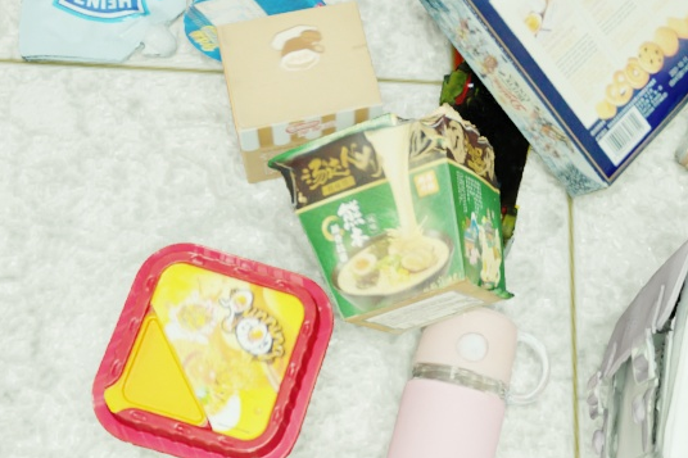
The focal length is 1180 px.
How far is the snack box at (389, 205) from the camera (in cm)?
70.4
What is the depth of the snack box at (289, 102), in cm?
77.8
